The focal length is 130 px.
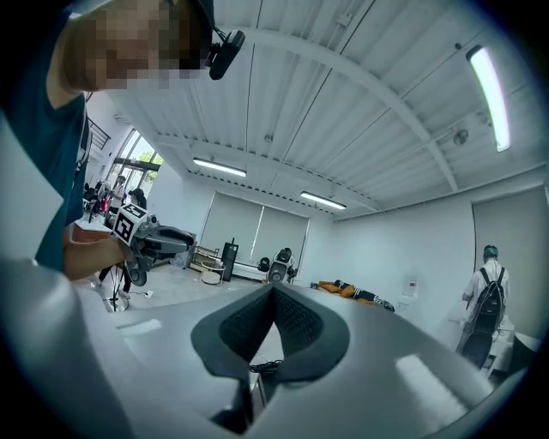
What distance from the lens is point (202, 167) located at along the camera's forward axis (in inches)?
134.60

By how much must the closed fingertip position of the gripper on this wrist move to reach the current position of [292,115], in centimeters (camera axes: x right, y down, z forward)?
(22.1, -135.5, 127.1)

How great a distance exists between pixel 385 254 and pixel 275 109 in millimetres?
3683

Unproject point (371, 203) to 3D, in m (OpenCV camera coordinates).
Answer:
(2.421, -0.379, 2.842)

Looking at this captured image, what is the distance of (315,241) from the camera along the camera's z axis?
15.109ft

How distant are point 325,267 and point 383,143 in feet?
14.141

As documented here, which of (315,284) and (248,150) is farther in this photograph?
(315,284)

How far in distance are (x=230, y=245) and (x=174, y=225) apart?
2181 mm

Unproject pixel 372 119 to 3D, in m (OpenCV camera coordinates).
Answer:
(1.134, -1.152, 1.075)

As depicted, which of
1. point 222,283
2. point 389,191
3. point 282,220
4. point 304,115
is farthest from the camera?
point 282,220

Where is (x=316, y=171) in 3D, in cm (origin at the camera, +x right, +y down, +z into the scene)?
(81.6, -94.7, 243.9)

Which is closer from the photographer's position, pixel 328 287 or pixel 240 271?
pixel 328 287

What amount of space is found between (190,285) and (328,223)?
480.2 cm

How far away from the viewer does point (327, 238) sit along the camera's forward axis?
4694mm

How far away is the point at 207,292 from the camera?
2323mm

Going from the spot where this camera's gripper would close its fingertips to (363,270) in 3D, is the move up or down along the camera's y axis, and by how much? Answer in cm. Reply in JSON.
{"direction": "down", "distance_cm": 136.8}

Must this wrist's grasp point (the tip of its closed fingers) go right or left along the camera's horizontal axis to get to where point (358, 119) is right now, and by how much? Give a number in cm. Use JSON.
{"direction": "right", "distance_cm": 98.7}

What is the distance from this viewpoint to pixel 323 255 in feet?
15.029

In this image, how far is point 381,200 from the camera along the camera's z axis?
8.973 feet

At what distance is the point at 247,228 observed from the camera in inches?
171.12

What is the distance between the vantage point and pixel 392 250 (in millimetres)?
2384

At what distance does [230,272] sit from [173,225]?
2.509m

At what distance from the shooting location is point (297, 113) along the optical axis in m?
1.336

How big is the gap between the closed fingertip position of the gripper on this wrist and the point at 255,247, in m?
4.374

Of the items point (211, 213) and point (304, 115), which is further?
point (211, 213)

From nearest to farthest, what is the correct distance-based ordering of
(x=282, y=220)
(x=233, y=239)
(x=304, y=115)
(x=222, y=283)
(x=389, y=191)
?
(x=304, y=115), (x=389, y=191), (x=222, y=283), (x=233, y=239), (x=282, y=220)

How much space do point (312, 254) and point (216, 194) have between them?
4029 millimetres
